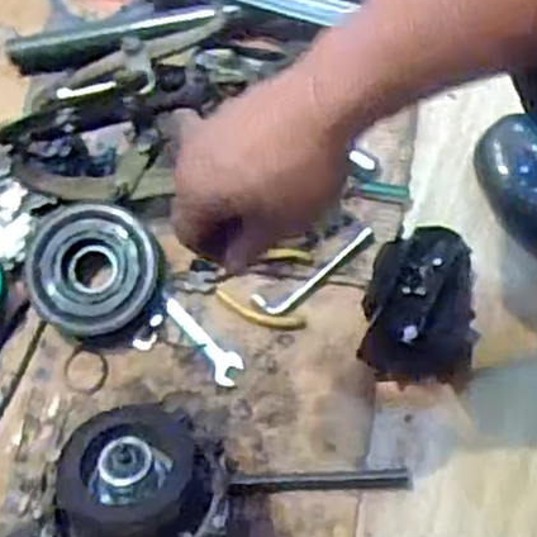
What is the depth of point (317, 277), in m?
0.772
